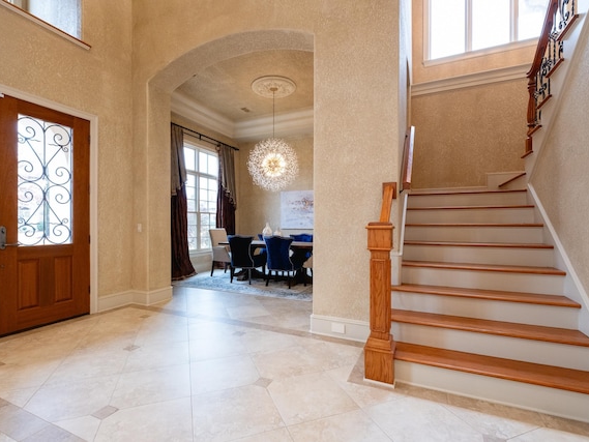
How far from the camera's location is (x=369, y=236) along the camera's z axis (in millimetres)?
2096

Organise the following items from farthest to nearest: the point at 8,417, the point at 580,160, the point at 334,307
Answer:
the point at 334,307
the point at 580,160
the point at 8,417

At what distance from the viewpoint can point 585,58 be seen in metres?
2.26

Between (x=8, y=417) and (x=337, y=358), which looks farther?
(x=337, y=358)

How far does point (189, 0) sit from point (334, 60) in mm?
2200

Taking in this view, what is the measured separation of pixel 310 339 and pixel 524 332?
165 cm

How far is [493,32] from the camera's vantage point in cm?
509

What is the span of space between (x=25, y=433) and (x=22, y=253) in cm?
214

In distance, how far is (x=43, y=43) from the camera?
324 centimetres

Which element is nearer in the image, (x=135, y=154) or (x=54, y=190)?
(x=54, y=190)

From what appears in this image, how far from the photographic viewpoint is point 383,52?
2.83 metres

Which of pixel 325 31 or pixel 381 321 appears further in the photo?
pixel 325 31

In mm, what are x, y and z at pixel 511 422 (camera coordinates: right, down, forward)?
(1184, 1101, 1699)

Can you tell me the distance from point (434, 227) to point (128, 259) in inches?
152

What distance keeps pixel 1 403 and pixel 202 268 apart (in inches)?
209

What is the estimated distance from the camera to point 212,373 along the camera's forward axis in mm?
2235

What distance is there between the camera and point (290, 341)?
9.34 ft

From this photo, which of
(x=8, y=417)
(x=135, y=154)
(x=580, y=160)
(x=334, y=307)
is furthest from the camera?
(x=135, y=154)

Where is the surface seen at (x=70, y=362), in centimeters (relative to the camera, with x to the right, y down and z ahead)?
(-175, 111, 237)

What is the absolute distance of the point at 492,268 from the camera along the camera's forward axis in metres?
2.55

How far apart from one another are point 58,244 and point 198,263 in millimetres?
3760

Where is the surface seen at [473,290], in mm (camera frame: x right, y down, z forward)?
(1457, 566, 2535)

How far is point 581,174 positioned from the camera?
2.22 metres
